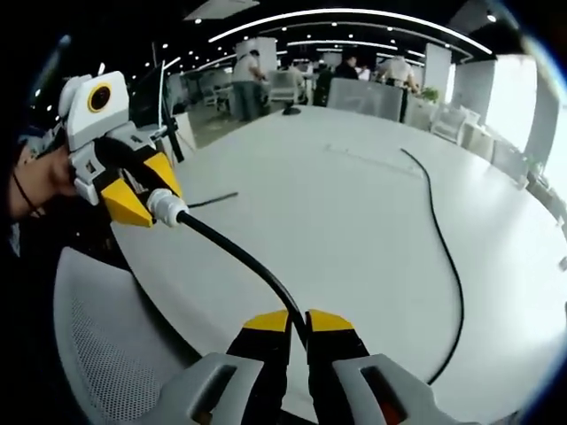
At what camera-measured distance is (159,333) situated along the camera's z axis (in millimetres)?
192

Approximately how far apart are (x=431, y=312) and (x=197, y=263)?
0.376 metres

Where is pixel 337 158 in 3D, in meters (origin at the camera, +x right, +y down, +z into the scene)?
(0.127, -0.172, 0.498)

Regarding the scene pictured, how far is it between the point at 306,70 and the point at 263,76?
791 millimetres

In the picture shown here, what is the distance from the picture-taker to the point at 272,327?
3.15 inches

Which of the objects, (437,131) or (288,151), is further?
(437,131)

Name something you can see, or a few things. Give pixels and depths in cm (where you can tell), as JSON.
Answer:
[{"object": "cable", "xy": [239, 257]}, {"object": "gland", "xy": [167, 207], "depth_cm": 9.6}]

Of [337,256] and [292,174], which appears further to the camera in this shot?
[292,174]

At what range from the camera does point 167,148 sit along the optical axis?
1.586 meters

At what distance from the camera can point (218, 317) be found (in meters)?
0.217

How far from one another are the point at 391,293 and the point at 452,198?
1.167 ft

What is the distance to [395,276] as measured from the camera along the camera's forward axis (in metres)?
0.243

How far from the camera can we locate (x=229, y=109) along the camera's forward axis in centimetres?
358.0

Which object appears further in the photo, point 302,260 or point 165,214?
point 302,260

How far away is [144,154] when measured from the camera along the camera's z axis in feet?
0.374

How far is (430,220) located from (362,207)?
0.155 metres

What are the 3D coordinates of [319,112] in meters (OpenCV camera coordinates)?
(0.153, -0.607, 0.920)

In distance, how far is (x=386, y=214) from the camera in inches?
13.19
